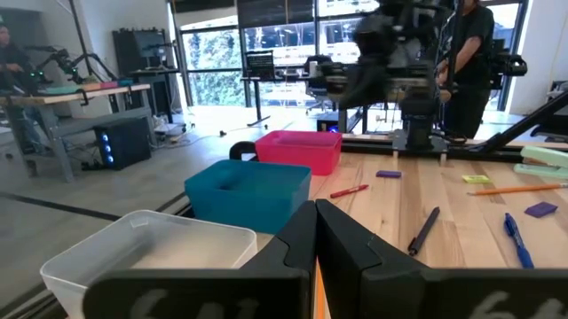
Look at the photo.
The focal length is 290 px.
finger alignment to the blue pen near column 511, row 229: Right 0.30 m / down 0.17 m.
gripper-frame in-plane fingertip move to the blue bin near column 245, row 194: Left 0.07 m / down 0.13 m.
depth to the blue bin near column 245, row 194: 0.41 m.
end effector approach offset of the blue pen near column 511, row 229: 0.24 m.
